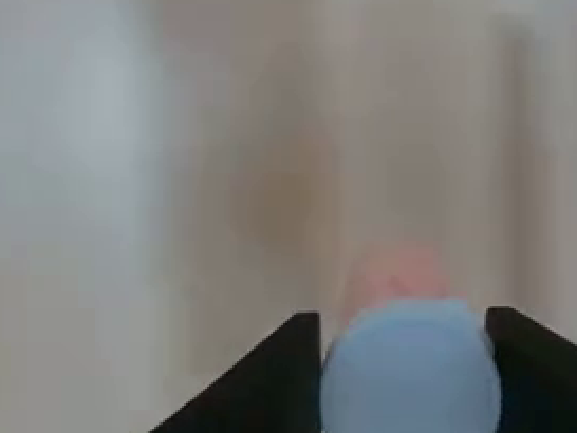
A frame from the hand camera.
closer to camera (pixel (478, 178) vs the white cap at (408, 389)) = white cap at (408, 389)
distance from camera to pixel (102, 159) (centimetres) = 18.4
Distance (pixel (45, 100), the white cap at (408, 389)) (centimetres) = 13.2
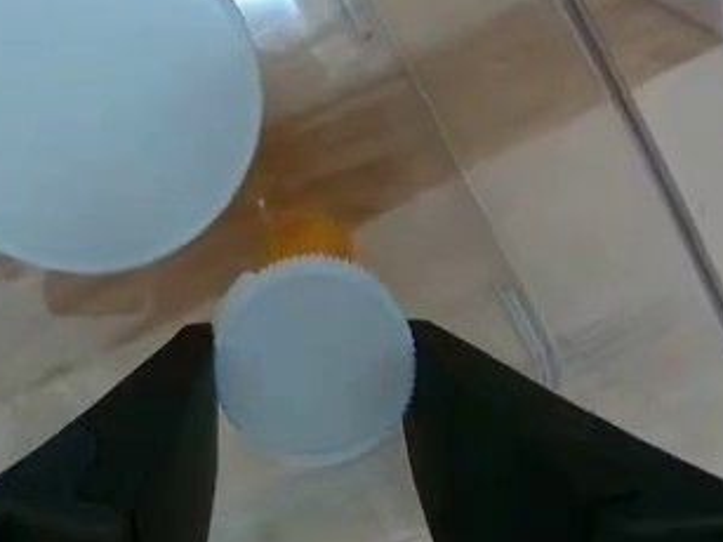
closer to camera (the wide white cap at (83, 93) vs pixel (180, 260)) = wide white cap at (83, 93)
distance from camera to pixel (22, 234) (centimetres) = 9.1
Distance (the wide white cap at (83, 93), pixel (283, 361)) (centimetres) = 4.3
